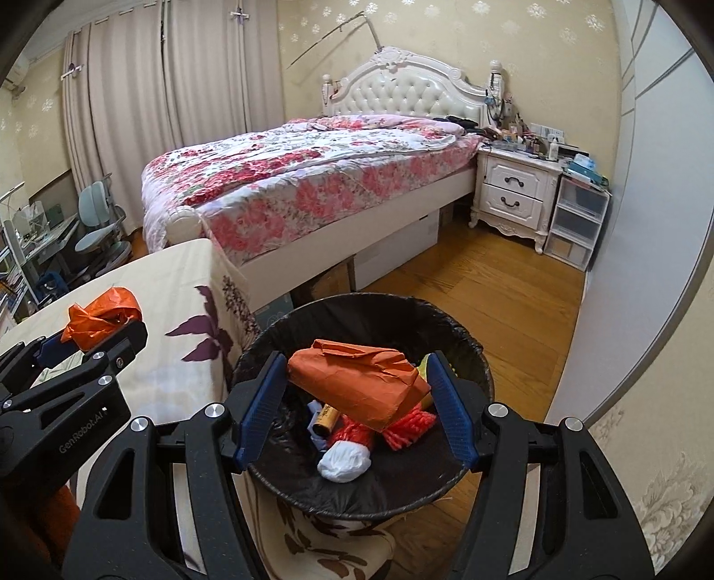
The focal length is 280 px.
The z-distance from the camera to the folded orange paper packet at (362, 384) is 10.0 cm.
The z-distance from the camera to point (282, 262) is 83.5 cm.
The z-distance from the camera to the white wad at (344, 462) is 24.7 cm.
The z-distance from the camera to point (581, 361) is 61.9 cm.
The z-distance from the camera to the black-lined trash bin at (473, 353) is 27.7 cm.
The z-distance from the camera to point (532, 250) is 148.1 cm.
